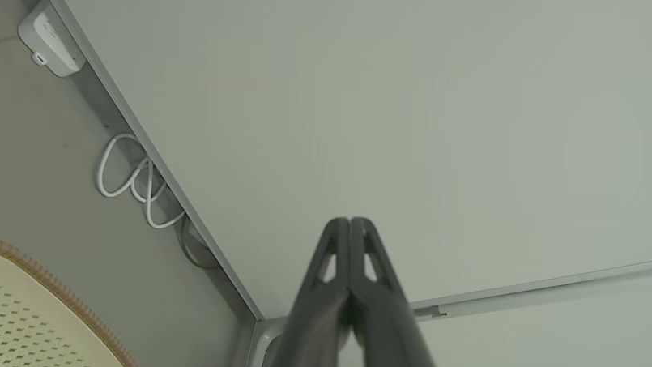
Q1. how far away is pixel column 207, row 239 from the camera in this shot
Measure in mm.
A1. It's 833 millimeters away.

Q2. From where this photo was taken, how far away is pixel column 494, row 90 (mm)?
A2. Somewhere near 611 millimeters.

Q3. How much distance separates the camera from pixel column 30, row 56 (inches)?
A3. Looks like 24.6 inches.

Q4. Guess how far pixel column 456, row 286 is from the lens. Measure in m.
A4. Roughly 0.845 meters from the viewpoint.

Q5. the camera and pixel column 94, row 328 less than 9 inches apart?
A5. nope

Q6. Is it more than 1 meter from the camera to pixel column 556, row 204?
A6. nope

